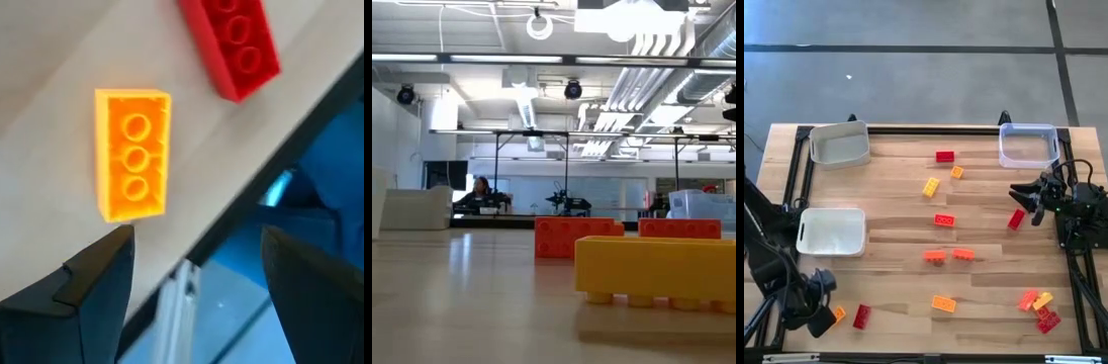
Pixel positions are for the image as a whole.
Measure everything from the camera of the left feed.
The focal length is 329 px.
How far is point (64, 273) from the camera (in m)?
0.070
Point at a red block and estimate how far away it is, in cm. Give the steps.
Position in the image: (232, 45)
Edges: (199, 55), (269, 28)
Size in pixels = sqrt((269 - 199)^2 + (55 - 28)^2) = 75 px
Physical size ≈ 3.8 cm
Distance from the camera = focal length * physical size / size in pixels = 329 * 3.8 / 75 = 16.7 cm
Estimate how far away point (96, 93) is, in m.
0.167
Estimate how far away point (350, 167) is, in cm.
62.0
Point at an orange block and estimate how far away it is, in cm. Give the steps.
Position in the image: (134, 168)
Edges: (133, 89), (133, 220)
Size in pixels = 220 - 89 = 131 px
Physical size ≈ 6.7 cm
Distance from the camera = focal length * physical size / size in pixels = 329 * 6.7 / 131 = 16.8 cm
